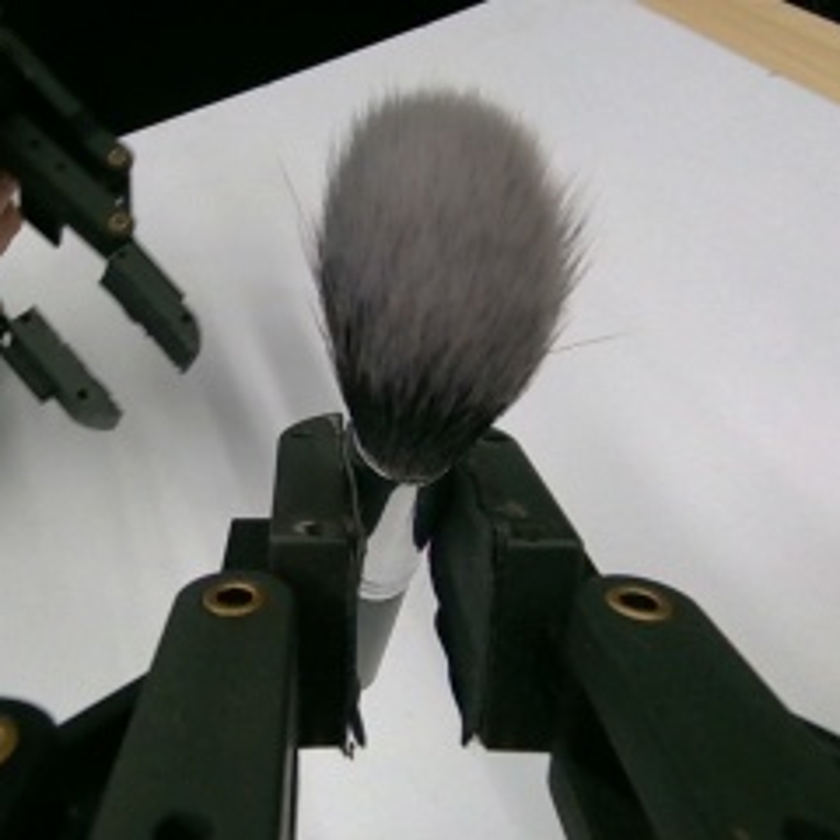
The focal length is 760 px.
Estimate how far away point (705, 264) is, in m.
0.350
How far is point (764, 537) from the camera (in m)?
0.263
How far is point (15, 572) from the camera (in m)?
0.320
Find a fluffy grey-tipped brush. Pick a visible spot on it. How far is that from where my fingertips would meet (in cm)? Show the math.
Where the fingertips would meet: at (374, 464), depth ~ 11.2 cm
Fluffy grey-tipped brush: at (446, 236), depth ~ 6.4 cm
Forward = object depth - fingertip depth = 6.4 - 11.2 = -4.8 cm
Right of the fingertips ~ 0.2 cm
Down from the fingertips ~ -2.2 cm
Straight-line distance = sqrt(forward**2 + right**2 + down**2) = sqrt((-4.8)**2 + 0.2**2 + (-2.2)**2) = 5.3 cm
